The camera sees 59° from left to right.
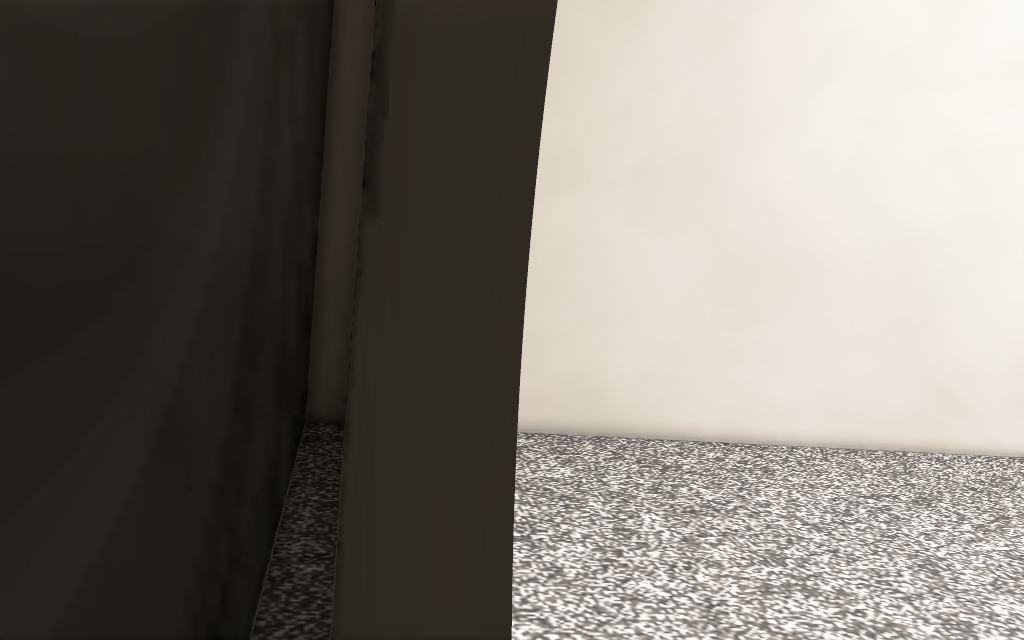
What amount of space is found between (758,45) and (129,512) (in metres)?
1.791

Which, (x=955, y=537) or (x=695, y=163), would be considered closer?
(x=955, y=537)

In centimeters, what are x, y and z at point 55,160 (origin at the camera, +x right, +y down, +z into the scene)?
(-11.5, -4.0, 22.8)

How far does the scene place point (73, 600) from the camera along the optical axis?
0.893 feet

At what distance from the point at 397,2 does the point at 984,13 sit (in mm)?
2172

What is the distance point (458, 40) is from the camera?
4.0 centimetres

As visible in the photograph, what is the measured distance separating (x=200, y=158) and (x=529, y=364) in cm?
146.1

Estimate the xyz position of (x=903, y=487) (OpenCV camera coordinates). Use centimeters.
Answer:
(74.5, 31.9, 171.6)

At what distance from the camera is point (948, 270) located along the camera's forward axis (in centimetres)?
200.7

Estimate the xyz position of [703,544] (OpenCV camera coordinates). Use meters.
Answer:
(0.273, 0.320, 1.285)

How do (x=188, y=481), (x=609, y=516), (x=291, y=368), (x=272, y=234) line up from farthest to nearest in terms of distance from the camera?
(x=609, y=516) → (x=291, y=368) → (x=272, y=234) → (x=188, y=481)

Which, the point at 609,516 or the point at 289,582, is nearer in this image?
the point at 289,582

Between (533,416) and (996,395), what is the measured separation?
42.46 inches

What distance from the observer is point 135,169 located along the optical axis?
30.9 centimetres

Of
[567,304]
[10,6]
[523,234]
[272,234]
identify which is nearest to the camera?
[523,234]

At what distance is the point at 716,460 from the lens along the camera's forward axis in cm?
179.8

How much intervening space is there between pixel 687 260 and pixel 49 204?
5.737ft

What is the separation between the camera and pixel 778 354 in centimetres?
196.2

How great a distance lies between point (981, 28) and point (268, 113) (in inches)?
70.54

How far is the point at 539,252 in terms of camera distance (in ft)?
6.063

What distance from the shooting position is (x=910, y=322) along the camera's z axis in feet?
6.581

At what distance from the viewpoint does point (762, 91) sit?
188.8 cm

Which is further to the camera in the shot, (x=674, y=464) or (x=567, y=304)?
(x=567, y=304)
